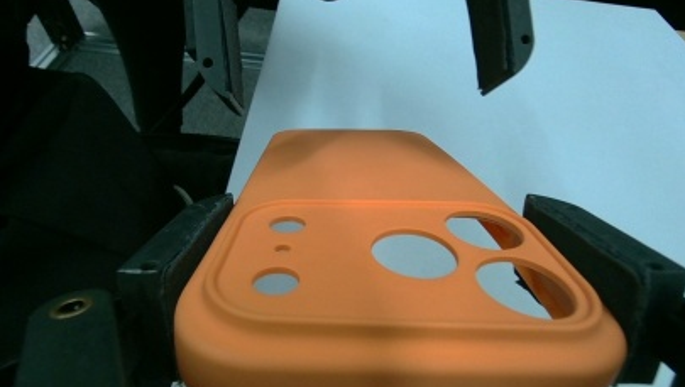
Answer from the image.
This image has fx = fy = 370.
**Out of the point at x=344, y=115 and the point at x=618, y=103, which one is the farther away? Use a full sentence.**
Seen from the camera, of the point at x=344, y=115 and the point at x=618, y=103 the further one is the point at x=618, y=103.

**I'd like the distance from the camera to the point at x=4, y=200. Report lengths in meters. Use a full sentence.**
Looking through the camera, the point at x=4, y=200 is about 0.210 m away.

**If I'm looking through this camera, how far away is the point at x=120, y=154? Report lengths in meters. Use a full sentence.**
The distance from the camera to the point at x=120, y=154 is 0.272 m.

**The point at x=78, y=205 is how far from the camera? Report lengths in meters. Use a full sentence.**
In this image, the depth of the point at x=78, y=205 is roughly 0.228 m.

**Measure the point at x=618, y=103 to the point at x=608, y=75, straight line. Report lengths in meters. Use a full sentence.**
The real-world distance between the point at x=618, y=103 and the point at x=608, y=75 is approximately 0.050 m.

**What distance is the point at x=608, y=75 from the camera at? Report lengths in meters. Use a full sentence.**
The distance between the lens and the point at x=608, y=75 is 0.387 m.

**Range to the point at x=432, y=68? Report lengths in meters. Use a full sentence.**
Relative to the camera, the point at x=432, y=68 sits at a depth of 0.353 m.

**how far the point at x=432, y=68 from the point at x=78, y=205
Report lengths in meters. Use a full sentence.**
Taking depth into account, the point at x=432, y=68 and the point at x=78, y=205 are 0.309 m apart.

